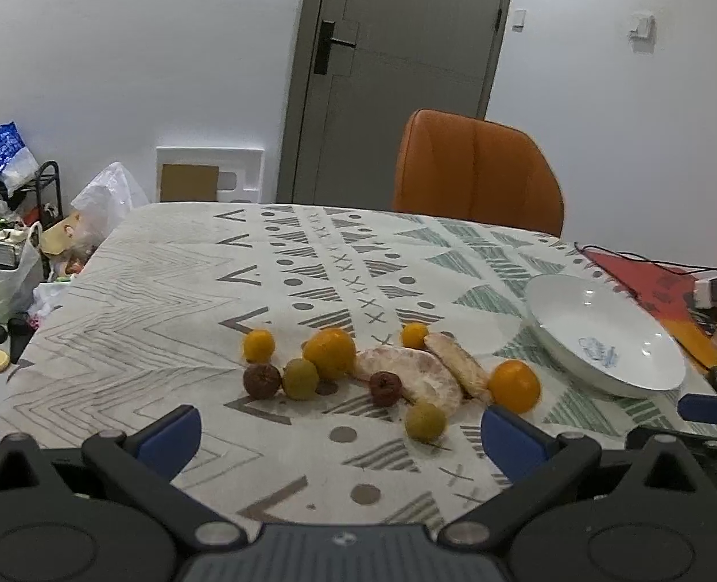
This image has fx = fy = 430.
Depth ordering question: the spot at pixel (604, 167) in front of the orange chair near (477, 177) relative to the camera? -> No.
Is the tabletop near (165, 321) further back in the scene than the green fruit near (301, 378)? -> Yes.
Which of these is closer to the viewer: the white plate near (607, 344) or the dark brown fruit near (262, 381)? -> The dark brown fruit.
the depth at the spot at pixel (7, 149)? -> 1221 mm.
Tell me if the dark red fruit near (386, 388) is beyond 100 mm from the camera. -> Yes.
The spot at pixel (627, 224) or the spot at pixel (157, 64), farther from camera? -> The spot at pixel (157, 64).
